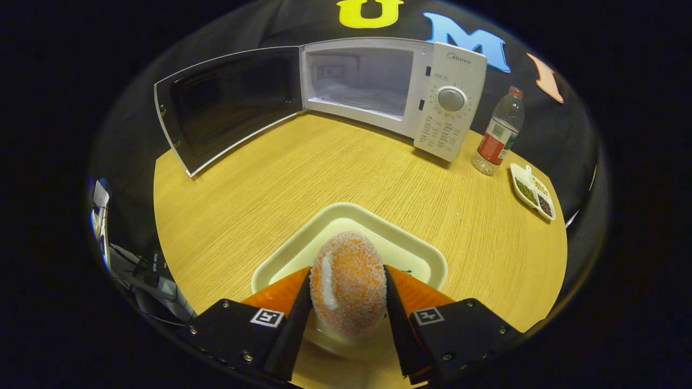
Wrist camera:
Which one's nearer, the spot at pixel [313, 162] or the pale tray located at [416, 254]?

The pale tray located at [416, 254].

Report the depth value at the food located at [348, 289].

10.1 cm.

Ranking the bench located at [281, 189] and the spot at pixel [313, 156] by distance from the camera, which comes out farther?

The spot at pixel [313, 156].

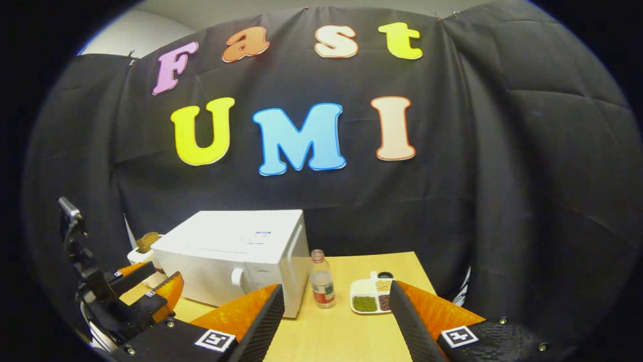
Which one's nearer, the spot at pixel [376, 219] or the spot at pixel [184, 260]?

The spot at pixel [184, 260].

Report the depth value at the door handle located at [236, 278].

37.8 cm.

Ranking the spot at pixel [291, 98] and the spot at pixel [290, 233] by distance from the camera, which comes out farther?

The spot at pixel [291, 98].

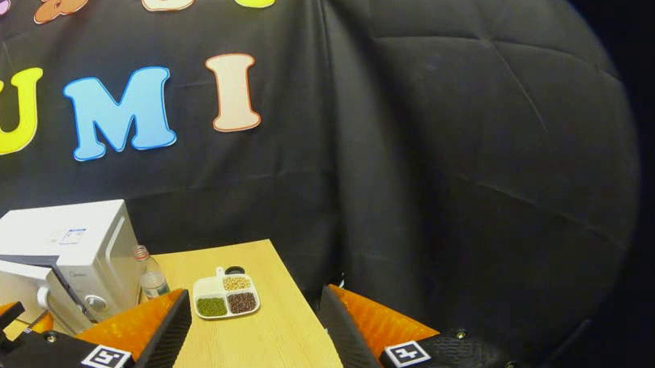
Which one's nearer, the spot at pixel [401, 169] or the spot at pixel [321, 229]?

The spot at pixel [401, 169].

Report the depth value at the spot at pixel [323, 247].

104.4 cm.

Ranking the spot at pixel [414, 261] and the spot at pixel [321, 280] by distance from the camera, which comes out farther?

The spot at pixel [321, 280].

